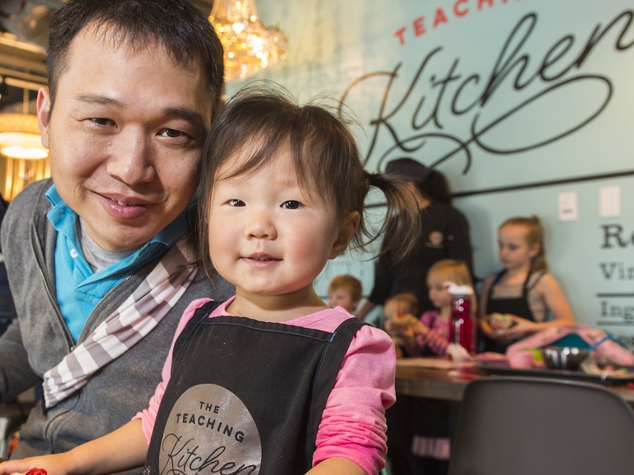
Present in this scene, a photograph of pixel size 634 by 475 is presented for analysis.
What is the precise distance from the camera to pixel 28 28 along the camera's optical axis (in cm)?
572

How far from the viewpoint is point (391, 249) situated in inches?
48.0

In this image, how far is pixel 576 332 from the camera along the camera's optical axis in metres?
2.69

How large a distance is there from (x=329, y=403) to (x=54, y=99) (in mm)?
681

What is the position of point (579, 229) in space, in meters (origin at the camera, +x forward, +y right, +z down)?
(3.99, 1.49, -0.04)

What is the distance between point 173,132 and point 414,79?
396 cm

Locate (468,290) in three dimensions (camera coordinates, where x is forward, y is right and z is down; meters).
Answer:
(3.01, 0.66, 0.24)

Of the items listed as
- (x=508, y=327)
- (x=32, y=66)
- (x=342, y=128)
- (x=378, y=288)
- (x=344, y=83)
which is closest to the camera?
(x=342, y=128)

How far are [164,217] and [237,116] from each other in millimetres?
212

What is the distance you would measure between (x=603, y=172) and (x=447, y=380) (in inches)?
89.5

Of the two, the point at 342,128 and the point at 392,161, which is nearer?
the point at 342,128

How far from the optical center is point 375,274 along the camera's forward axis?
4.46 metres

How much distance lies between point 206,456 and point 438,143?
4011 mm

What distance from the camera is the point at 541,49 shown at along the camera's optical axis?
13.7 feet

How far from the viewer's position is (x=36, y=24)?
224 inches

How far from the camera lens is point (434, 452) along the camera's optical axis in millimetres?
3831

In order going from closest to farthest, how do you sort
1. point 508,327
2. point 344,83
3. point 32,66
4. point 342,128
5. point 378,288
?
point 342,128
point 508,327
point 378,288
point 344,83
point 32,66

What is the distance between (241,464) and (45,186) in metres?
0.83

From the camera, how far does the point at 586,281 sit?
3972 mm

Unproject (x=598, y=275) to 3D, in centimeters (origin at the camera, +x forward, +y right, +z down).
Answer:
(392, 156, 22)

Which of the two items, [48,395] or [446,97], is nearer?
[48,395]

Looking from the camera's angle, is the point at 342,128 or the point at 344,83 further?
the point at 344,83

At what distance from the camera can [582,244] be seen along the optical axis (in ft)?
13.1
